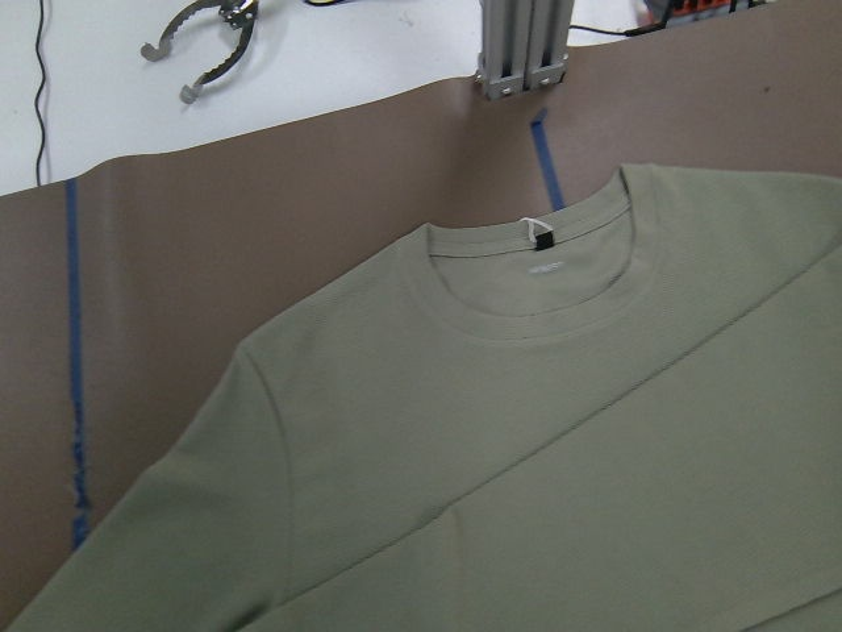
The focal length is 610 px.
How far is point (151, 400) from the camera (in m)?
0.465
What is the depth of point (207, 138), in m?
0.654
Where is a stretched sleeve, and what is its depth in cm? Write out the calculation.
Position in the image: (188, 553)
Endpoints: (128, 491), (269, 607)
Apparent span = √((269 - 128)² + (607 - 491)²) = 183 px
Physical span ≈ 13.5 cm
Depth = focal length · physical span / apparent span = 610 · 13.5 / 183 = 45.0 cm
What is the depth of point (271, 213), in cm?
50.1
